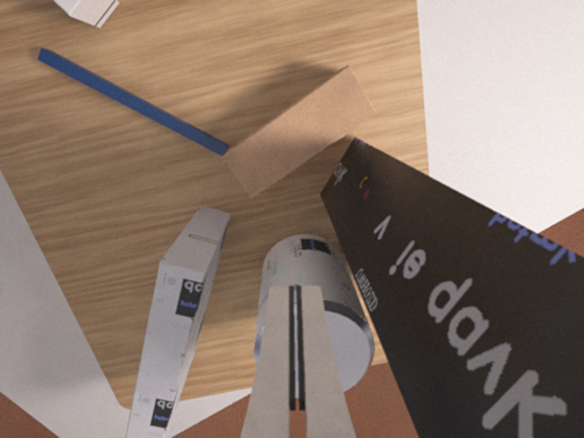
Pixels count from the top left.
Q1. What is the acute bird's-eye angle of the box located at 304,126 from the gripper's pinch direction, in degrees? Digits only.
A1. 33

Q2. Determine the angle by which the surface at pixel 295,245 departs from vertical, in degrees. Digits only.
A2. 0

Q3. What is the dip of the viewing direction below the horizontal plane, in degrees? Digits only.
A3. 70

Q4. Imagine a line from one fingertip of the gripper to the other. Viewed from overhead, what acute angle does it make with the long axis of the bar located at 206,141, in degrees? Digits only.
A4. 30

